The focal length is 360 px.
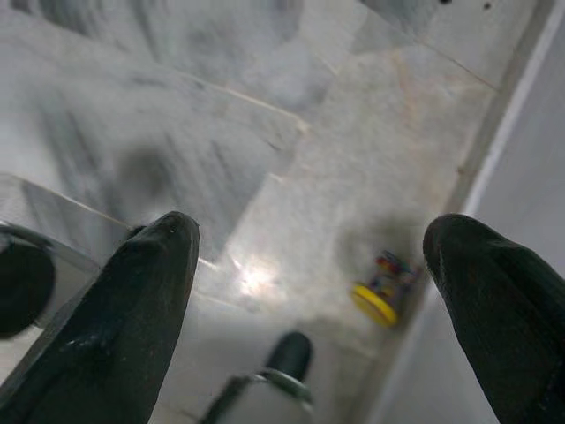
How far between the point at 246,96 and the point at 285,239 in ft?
0.949

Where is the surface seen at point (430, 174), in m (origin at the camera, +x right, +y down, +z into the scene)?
(0.279, -0.064, 0.671)

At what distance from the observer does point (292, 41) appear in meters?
0.719

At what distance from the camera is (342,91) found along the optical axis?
2.295 ft

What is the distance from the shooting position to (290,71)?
0.709m

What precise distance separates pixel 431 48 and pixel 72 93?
721 mm

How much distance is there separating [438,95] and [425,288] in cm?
37.3

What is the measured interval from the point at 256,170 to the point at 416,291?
35.3 centimetres

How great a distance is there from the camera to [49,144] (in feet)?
2.311

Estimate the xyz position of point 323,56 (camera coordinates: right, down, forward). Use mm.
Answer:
(84, -301, 712)

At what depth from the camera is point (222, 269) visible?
65.6 centimetres

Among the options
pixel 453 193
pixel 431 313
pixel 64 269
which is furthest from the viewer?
pixel 453 193

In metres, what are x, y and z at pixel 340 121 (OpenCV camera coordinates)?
(0.113, -0.168, 0.690)

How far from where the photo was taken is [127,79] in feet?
2.360

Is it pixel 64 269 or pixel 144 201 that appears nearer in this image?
pixel 64 269

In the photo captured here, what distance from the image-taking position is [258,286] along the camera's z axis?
0.650m

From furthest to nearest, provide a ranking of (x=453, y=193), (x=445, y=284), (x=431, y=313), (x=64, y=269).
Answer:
(x=453, y=193), (x=431, y=313), (x=64, y=269), (x=445, y=284)

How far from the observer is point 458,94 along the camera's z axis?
27.25 inches

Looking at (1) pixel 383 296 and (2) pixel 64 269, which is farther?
(1) pixel 383 296

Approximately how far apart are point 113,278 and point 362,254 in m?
0.616

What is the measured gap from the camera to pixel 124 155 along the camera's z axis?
694 millimetres

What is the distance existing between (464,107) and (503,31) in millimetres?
180

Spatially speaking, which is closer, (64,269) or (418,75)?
(64,269)
